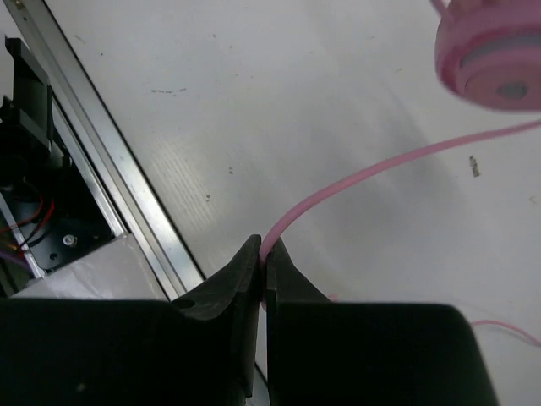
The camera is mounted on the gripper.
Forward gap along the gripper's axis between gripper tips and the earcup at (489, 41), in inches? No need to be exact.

5 in

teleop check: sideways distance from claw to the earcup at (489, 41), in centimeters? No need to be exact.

13 cm to the right

